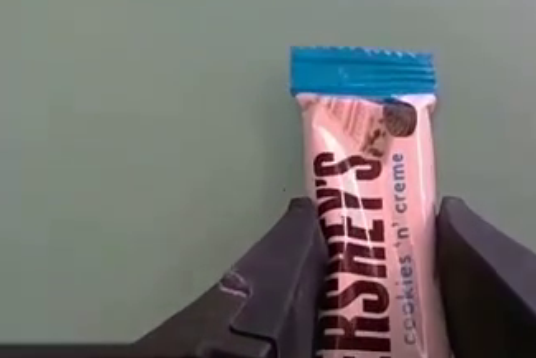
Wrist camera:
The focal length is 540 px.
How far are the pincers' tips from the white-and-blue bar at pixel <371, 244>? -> 1.1 centimetres
